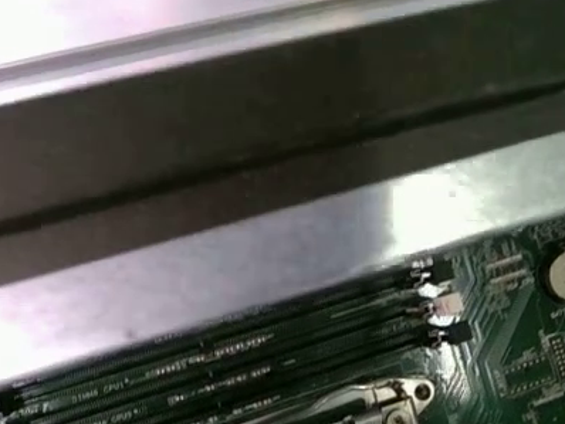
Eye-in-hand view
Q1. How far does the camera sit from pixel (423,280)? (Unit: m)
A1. 0.185 meters.

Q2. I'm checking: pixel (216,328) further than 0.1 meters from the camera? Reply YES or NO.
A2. YES.

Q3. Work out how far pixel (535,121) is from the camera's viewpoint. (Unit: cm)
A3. 4.5 centimeters.

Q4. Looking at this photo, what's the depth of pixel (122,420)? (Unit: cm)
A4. 17.7 centimeters.

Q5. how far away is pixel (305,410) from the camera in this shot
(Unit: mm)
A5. 182 millimeters.

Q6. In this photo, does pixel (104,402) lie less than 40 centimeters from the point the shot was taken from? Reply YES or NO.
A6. YES.

